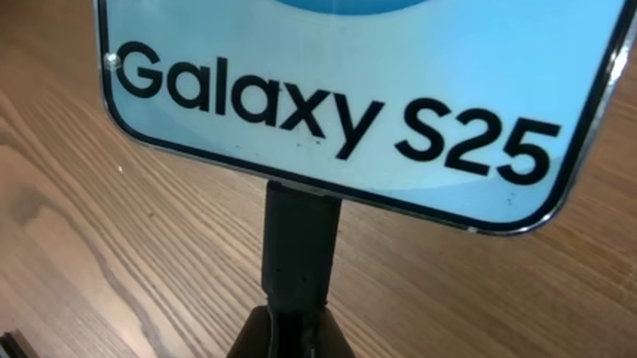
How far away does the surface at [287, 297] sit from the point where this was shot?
It's roughly 89 millimetres from the lens.
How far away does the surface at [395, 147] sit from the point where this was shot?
It's roughly 66 millimetres from the lens.
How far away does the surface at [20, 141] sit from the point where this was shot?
It's roughly 550 millimetres from the lens.
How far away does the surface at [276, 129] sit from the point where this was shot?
It's roughly 71 millimetres from the lens.
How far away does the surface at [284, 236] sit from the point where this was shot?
It's roughly 85 millimetres from the lens.
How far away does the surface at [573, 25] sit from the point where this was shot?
It's roughly 55 millimetres from the lens.
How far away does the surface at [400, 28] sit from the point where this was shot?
Roughly 60 millimetres from the viewpoint.
